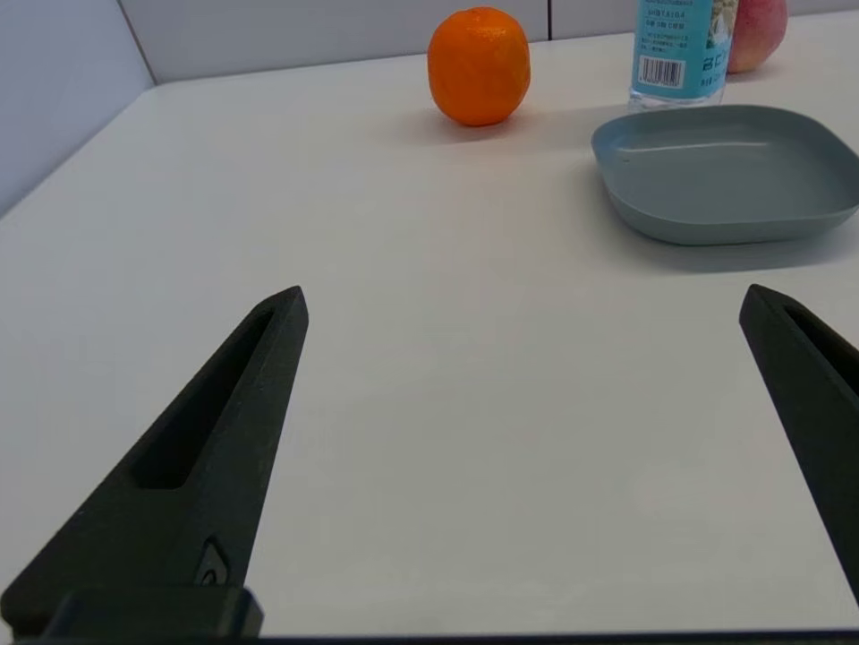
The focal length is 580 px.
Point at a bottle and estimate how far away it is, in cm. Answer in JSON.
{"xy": [684, 30], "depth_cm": 35.8}
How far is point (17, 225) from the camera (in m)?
0.38
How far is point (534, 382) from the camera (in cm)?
23.4
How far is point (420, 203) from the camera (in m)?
0.35
